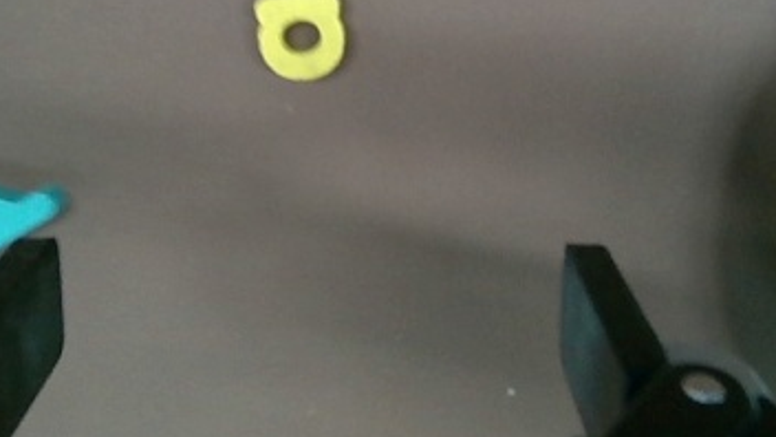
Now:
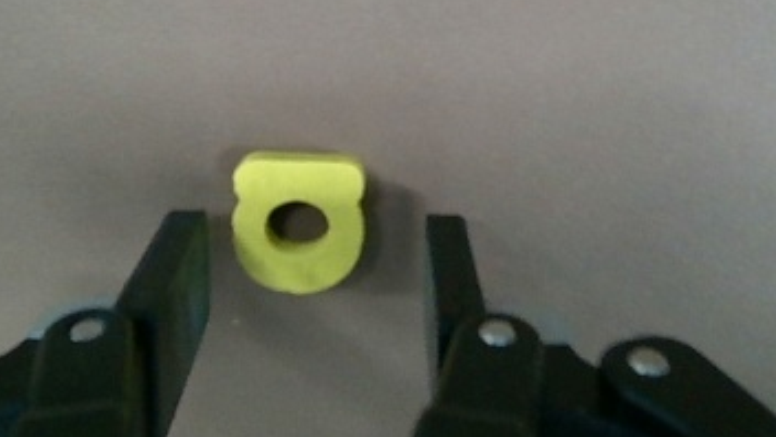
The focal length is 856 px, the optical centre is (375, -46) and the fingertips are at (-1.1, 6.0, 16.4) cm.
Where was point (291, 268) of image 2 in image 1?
[301, 64]
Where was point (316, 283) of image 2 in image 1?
[318, 71]
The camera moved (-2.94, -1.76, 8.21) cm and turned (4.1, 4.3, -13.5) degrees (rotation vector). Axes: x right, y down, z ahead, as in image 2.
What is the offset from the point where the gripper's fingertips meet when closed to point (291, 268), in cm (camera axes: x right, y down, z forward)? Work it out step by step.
Match in image 1: (301, 64)
Lens distortion: small
Corrected for the turn = (301, 64) rotated by (-4.1, -4.3, 13.5) degrees = (204, 99)
Shift in y = 99 - 268 = -169 px
Pixels from centre = 99 - (-46) = 145 px
Depth = (focal length * move down - pixels from centre * move ahead) / shift = (856 * (-1.76) - 145 * 8.21) / (-169) = (-1506.56 - 1190.45) / (-169) = -2697.01 / (-169) = 16.0 cm
Right of the camera = (x - centre x) * depth / focal length = (291 - 375) * 16.0 / 856 = -1.6 cm
Down from the camera = (y - centre y) * depth / focal length = (268 - (-46)) * 16.0 / 856 = 5.9 cm
Offset = (right, down, depth) - fingertips = (-1.6, 5.9, 16.0) - (-1.1, 6.0, 16.4) = (-0.5, -0.1, -0.4) cm
If I closed now, would that point be between the fingertips? yes
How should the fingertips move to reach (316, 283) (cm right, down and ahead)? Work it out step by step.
Match in image 1: (318, 71)
Lens distortion: small
Corrected for the turn = (318, 71) rotated by (-4.1, -4.3, 13.5) degrees = (219, 110)
Shift in y = 110 - 283 = -173 px
Pixels from centre = 110 - (-46) = 156 px
Depth = (focal length * move down - pixels from centre * move ahead) / shift = (856 * (-1.76) - 156 * 8.21) / (-173) = (-1506.56 - 1280.76) / (-173) = -2787.32 / (-173) = 16.1 cm
Right of the camera = (x - centre x) * depth / focal length = (316 - 375) * 16.1 / 856 = -1.1 cm
Down from the camera = (y - centre y) * depth / focal length = (283 - (-46)) * 16.1 / 856 = 6.2 cm
Offset = (right, down, depth) - fingertips = (-1.1, 6.2, 16.1) - (-1.1, 6.0, 16.4) = (0.0, 0.2, -0.3) cm
If I closed now, would that point be between the fingertips? yes
